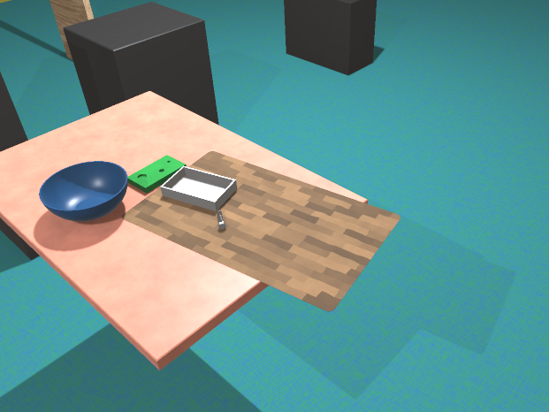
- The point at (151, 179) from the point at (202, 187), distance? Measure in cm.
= 12
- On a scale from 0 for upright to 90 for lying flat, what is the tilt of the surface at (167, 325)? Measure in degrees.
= 90
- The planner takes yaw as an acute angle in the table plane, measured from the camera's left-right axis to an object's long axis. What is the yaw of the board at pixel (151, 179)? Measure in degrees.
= 49
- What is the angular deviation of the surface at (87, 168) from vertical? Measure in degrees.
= 16
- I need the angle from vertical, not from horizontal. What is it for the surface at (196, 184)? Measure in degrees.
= 90
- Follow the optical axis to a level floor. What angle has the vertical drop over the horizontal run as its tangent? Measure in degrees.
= 38
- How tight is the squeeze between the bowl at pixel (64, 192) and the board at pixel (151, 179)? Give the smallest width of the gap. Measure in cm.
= 3
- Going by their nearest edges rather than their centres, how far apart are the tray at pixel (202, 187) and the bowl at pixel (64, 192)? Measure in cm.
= 7
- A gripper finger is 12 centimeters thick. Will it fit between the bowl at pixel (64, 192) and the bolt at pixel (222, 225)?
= Yes
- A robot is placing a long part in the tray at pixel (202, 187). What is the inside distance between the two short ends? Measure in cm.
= 14
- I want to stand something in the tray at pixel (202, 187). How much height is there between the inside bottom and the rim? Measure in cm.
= 2
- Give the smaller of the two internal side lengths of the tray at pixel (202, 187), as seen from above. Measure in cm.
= 8
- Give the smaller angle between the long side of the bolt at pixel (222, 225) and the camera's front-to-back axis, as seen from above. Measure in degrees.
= 9
